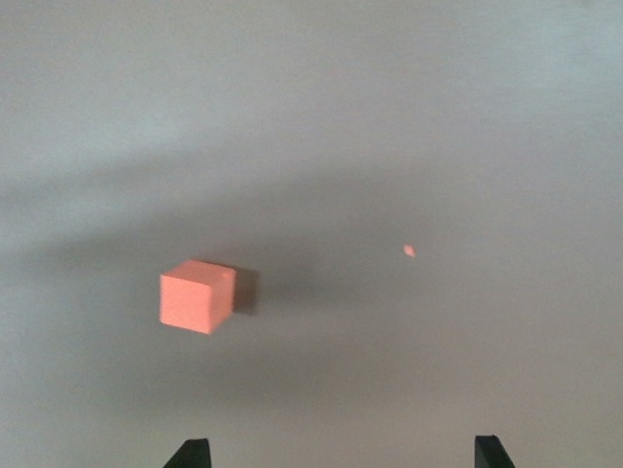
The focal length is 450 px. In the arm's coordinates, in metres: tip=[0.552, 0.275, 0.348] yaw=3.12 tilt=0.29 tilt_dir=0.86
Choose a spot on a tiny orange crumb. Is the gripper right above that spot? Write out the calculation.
Tiny orange crumb: at (409, 250)
Going straight down, the gripper lands at: (420, 227)
Gap right in the image ≈ -0.012 m
Gap up in the image ≈ -0.026 m
Image right, in the arm's axes = (cos(yaw), sin(yaw)) = (cos(3.12), sin(3.12)) = (-1.000, 0.022)
Image up, in the arm's axes = (-sin(yaw), cos(yaw)) = (-0.022, -1.000)
Move = gap right × image right + gap up × image up = -0.012 × (-1.000, 0.022) + (-0.026) × (-0.022, -1.000) = (0.013, 0.026) m
Goal = tip + move = (0.552, 0.275) + (0.013, 0.026) = (0.565, 0.301) m
Distance to move = √(0.013² + 0.026²) = 0.029 m
Lined up (within 0.02 m)? 0.029 ≥ 0.02, so no
